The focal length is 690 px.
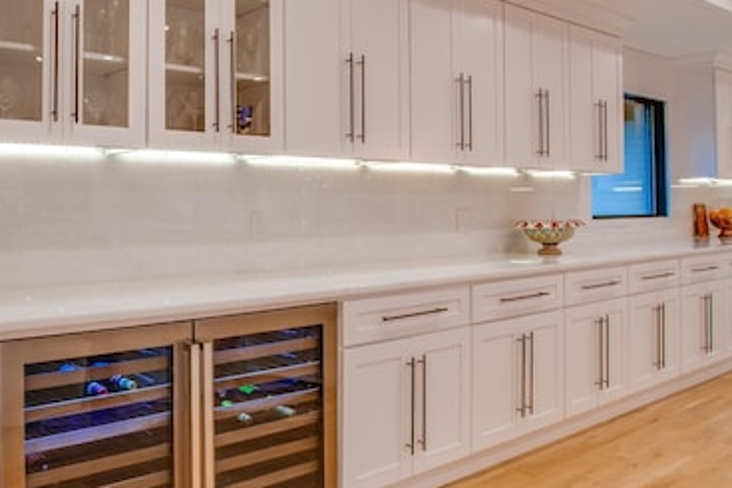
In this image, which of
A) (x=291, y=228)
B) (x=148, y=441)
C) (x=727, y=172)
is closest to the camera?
(x=148, y=441)

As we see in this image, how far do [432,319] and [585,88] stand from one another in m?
2.18

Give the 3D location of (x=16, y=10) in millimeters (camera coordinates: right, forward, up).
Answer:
(-1104, 2049, 738)

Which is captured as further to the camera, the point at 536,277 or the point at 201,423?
the point at 536,277

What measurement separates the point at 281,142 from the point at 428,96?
0.94 m

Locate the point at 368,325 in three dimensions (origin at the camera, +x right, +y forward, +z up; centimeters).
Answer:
(0, 265, -31)

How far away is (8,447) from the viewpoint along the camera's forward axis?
1737 millimetres

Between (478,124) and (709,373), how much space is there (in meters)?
2.86

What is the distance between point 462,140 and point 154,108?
5.67ft

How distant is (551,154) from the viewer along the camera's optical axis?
4.12 meters

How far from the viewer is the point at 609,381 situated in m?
3.99

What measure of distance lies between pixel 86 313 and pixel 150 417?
1.42 feet

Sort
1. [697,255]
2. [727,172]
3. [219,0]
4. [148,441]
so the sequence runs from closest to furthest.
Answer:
[148,441] < [219,0] < [697,255] < [727,172]

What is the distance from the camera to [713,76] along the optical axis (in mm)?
5946

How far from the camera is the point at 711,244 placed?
5.79m

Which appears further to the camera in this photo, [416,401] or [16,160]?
[416,401]

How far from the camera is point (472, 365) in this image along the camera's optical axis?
3118 mm

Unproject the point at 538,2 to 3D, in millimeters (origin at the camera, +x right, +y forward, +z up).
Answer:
(937, 3998, 1340)

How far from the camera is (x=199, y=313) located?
6.98 ft

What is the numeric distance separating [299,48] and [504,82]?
1405 millimetres

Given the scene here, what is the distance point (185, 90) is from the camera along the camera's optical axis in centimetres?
247

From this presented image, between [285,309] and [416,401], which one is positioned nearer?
[285,309]

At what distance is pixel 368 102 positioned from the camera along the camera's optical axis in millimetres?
3108
